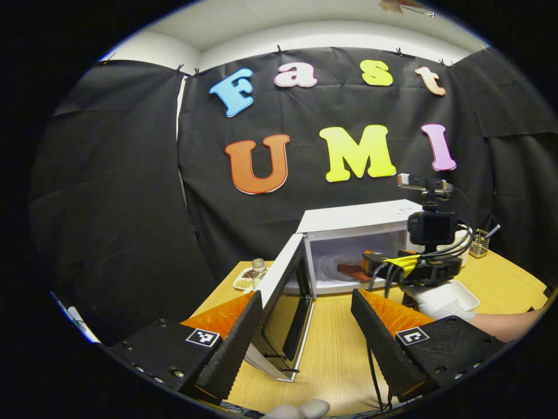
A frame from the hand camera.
Q1. Pixel (x=221, y=119) or the little jar located at (x=258, y=266): which one is farther away from the camera?
A1. Pixel (x=221, y=119) is more distant.

Q2. Ranking the bench located at (x=335, y=343) and pixel (x=286, y=120) by distance from the camera, which comes out farther?
A2. Pixel (x=286, y=120), I'd say.

Q3. Say the depth of pixel (x=347, y=169). (Unit: millimeters)
A3. Somewhere near 756 mm.

Q4. Could you estimate how far pixel (x=366, y=107) is from the camera, in millimeters?
A4. About 689 mm.

Q5. From this vantage point, how far off is pixel (x=439, y=155), in millimeters?
A5. Looks like 621 mm.

Q6. Depth to pixel (x=269, y=116), please. (Unit: millimeters)
A6. 774 mm or so.

Q7. Checking: how far is pixel (x=189, y=174) from my camera right now, in millimeters?
A7. Pixel (x=189, y=174) sits about 819 mm away.

